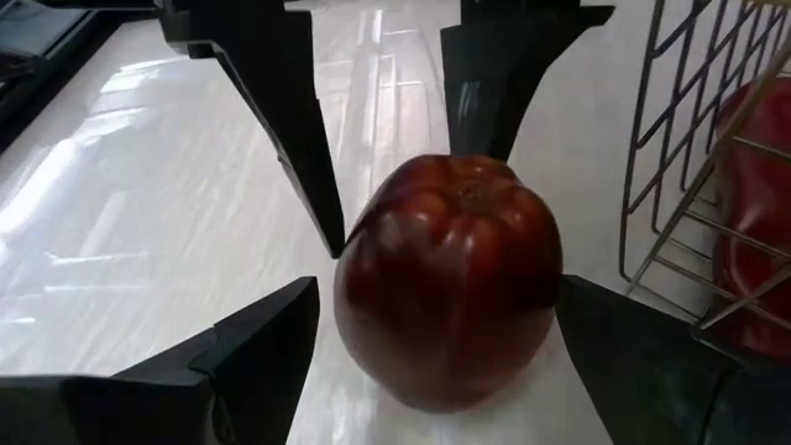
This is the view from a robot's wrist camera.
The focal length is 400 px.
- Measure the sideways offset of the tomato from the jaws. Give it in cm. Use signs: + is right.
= 0.2
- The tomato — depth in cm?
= 9.5
